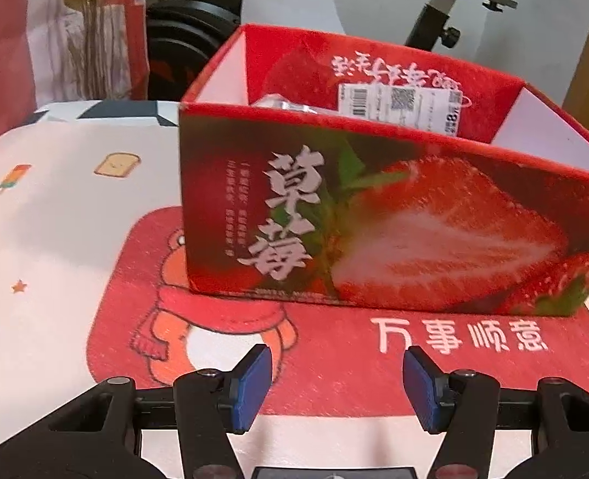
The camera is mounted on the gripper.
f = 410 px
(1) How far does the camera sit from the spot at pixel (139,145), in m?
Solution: 0.417 m
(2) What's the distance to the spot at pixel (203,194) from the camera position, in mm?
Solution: 216 mm
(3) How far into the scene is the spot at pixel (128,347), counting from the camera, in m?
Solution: 0.228 m
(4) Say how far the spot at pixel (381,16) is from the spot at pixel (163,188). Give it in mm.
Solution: 1016 mm
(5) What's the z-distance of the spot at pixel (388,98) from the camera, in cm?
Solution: 39.9 cm
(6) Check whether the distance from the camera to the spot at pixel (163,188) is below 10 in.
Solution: no
